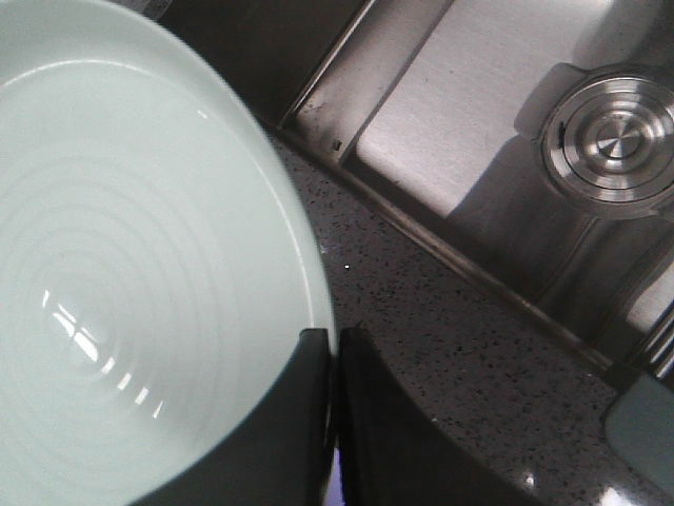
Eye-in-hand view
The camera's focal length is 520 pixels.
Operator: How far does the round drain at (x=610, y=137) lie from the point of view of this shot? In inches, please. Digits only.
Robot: 17.9
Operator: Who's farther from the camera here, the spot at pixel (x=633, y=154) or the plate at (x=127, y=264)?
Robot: spot at pixel (x=633, y=154)
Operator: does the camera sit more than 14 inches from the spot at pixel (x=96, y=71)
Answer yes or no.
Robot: No.
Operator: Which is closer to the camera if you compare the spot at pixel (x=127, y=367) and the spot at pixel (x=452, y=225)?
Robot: spot at pixel (x=127, y=367)
